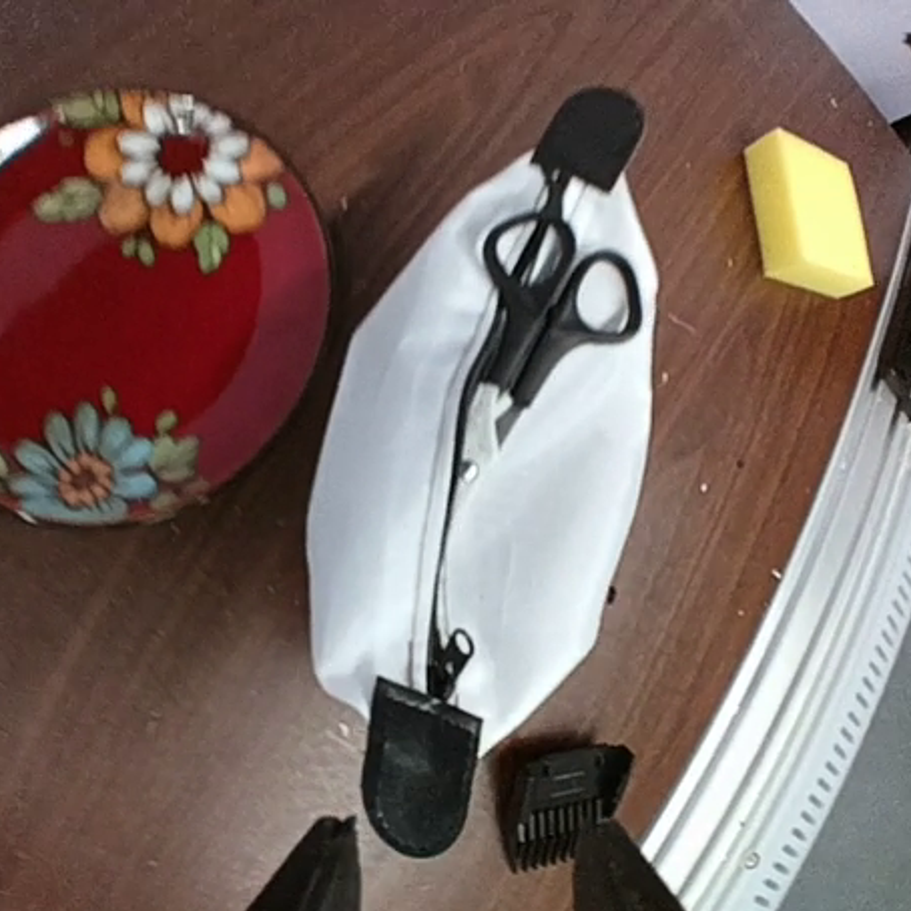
Input: Which item is farther from the fingertips of the robot's gripper, the red flowered plate at (111, 299) or the white pouch?
1: the white pouch
2: the red flowered plate
Output: 2
Input: The yellow sponge: which way does the white pouch have to move to get there, right or left?
1: right
2: left
Output: 1
Input: Judging by the image, which way, down or up, should the white pouch go to reach the yellow sponge?
1: down
2: up
Output: 2
Input: Camera-relative depth: does the yellow sponge move closer or farther to get to the white pouch?
1: farther
2: closer
Output: 2
